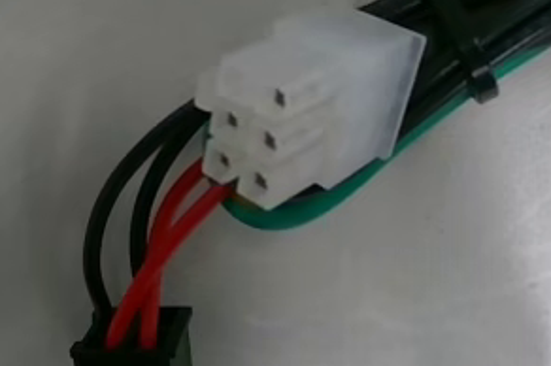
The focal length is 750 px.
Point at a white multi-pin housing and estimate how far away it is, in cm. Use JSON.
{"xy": [306, 106], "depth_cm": 6.3}
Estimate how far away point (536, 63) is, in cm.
9.9
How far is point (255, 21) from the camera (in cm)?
9.7
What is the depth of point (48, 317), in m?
0.107
